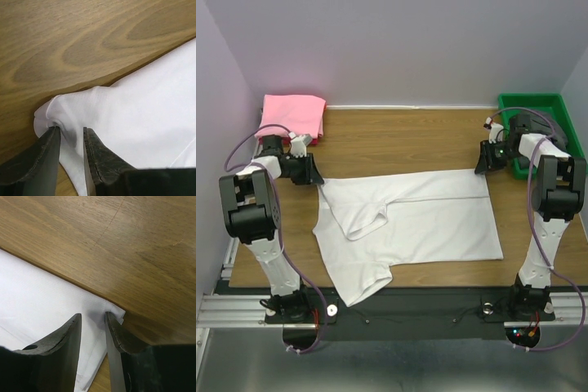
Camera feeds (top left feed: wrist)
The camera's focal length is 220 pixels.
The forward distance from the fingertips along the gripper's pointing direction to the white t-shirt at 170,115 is 1.7 inches.
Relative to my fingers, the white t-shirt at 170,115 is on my right.
